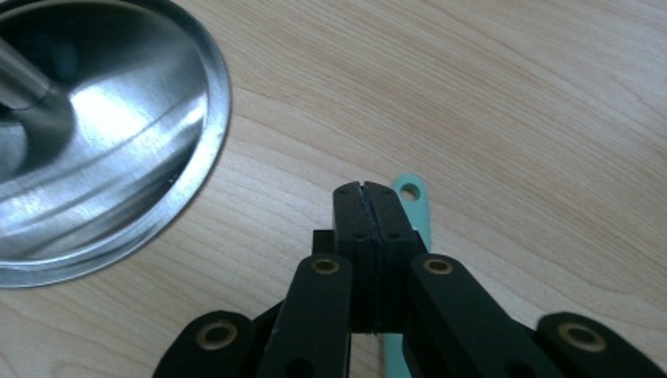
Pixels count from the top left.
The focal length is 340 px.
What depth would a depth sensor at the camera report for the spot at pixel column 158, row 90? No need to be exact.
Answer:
154 mm.
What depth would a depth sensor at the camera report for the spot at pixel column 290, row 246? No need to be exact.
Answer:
134 mm.
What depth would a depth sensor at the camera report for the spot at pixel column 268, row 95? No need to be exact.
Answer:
155 mm.
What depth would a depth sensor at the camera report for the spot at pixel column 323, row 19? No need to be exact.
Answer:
169 mm.
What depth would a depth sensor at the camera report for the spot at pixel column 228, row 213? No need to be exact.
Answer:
138 mm.
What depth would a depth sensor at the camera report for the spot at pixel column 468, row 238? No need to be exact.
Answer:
136 mm.
